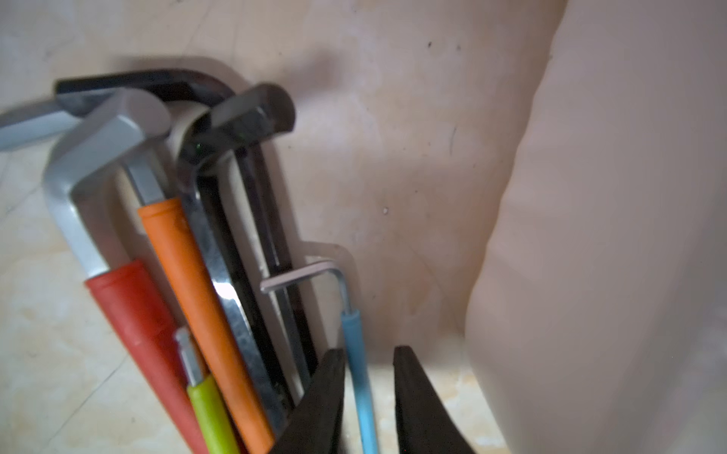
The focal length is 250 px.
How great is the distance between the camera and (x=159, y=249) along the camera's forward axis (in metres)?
0.080

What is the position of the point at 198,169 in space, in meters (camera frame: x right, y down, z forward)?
(-0.048, -0.015, 0.075)

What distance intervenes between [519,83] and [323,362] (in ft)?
0.364

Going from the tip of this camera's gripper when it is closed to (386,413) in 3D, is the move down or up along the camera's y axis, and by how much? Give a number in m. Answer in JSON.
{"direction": "down", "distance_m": 0.027}

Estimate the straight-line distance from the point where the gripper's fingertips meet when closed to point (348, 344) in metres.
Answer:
0.010

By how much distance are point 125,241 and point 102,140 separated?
40mm

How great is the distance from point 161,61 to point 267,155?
0.039 m

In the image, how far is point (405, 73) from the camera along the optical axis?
3.28 inches

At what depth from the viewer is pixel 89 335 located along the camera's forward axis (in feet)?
0.308

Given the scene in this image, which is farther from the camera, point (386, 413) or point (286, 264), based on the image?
point (386, 413)

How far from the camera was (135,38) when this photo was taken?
2.95 inches

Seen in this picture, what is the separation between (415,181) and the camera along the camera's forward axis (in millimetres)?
91

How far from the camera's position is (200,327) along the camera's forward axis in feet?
0.280

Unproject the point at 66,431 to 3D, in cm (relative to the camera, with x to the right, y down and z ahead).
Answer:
(-11.7, 7.6, 10.1)

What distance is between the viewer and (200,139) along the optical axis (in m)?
0.068

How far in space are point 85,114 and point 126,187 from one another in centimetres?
2.2

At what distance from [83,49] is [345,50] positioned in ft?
0.252

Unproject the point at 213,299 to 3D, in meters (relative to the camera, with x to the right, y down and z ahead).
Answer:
(-0.051, 0.024, 0.086)

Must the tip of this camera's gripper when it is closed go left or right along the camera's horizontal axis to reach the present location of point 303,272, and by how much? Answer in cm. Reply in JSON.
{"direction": "left", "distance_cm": 2.2}

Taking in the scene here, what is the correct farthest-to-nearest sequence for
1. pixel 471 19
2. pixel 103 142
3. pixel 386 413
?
pixel 386 413, pixel 471 19, pixel 103 142

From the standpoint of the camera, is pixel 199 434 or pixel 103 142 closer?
pixel 103 142

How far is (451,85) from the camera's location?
85mm

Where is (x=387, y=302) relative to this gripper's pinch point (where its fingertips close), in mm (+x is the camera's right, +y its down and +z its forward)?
(9, -22, 5)

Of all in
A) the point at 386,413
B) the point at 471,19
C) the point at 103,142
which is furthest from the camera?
the point at 386,413

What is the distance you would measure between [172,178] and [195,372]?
0.203 feet

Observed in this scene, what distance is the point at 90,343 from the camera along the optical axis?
3.72 inches
